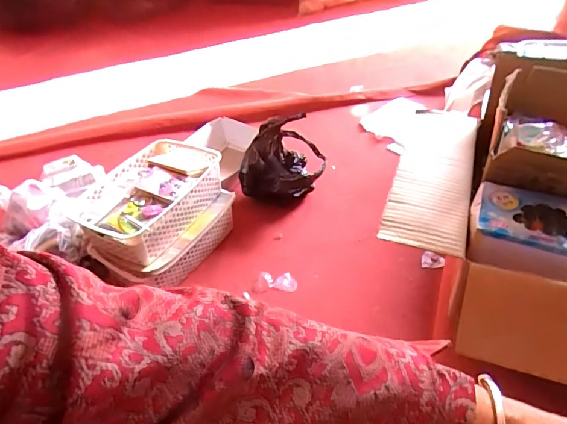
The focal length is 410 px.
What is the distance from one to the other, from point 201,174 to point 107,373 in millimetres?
725

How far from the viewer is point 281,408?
0.203m

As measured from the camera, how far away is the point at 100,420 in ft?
0.546

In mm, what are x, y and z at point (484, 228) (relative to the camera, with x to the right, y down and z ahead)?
(251, 21, 505)

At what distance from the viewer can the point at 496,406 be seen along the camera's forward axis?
24.5 centimetres

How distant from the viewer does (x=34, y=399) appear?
158mm

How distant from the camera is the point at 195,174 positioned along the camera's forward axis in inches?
34.16

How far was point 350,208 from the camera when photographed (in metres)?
0.965

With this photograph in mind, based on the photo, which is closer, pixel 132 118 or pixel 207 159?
pixel 207 159

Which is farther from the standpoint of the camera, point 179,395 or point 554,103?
point 554,103

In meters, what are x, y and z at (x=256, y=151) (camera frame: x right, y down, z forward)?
(-0.067, -0.149, 0.996)

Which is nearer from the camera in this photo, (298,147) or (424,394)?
(424,394)

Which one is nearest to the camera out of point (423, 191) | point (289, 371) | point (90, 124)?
point (289, 371)

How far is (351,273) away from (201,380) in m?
0.764

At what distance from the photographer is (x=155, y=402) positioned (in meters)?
0.179

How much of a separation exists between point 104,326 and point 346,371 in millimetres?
124

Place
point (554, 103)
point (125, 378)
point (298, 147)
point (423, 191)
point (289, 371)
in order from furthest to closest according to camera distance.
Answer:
point (298, 147) > point (554, 103) > point (423, 191) > point (289, 371) > point (125, 378)

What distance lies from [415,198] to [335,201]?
437 mm

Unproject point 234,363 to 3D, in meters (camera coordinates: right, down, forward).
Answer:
(-0.024, 0.074, 0.196)

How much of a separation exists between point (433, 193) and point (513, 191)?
0.342ft

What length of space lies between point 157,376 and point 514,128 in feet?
2.088

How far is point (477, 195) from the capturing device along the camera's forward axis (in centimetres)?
56.3

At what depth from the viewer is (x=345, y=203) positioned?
98.1 centimetres
